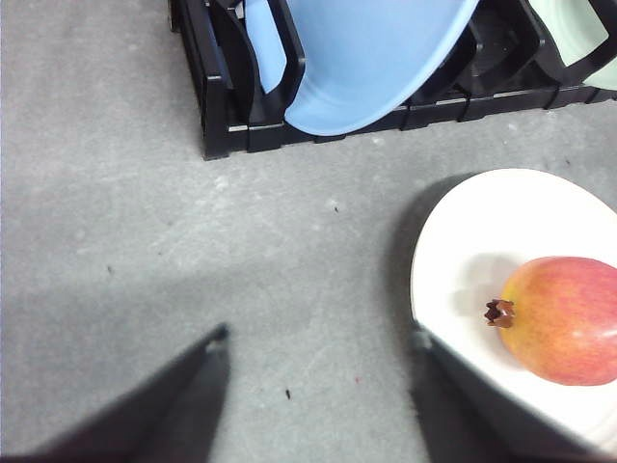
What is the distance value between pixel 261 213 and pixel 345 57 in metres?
0.12

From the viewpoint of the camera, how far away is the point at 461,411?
0.08 metres

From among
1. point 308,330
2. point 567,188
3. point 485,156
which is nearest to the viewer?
point 308,330

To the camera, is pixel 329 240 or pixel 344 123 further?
pixel 329 240

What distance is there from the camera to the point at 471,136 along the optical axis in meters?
0.36

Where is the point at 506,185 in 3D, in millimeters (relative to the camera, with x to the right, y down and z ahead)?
(139, -34, 329)

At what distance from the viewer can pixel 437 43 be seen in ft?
0.66

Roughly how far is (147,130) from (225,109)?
7.0cm

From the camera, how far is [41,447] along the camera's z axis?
0.713 ft

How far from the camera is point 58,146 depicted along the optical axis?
0.900 ft

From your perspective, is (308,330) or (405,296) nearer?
(308,330)

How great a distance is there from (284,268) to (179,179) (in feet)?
0.29

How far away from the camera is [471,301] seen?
30.5 centimetres

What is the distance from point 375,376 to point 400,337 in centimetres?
3.1

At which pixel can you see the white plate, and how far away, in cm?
(453, 242), 31.3 cm

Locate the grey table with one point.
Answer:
(146, 242)

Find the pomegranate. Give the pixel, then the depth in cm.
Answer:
(569, 318), 23.8 cm

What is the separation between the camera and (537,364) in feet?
0.82

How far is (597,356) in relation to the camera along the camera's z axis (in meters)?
0.23

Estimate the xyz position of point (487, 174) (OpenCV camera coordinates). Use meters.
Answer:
(0.122, -0.042, 0.322)
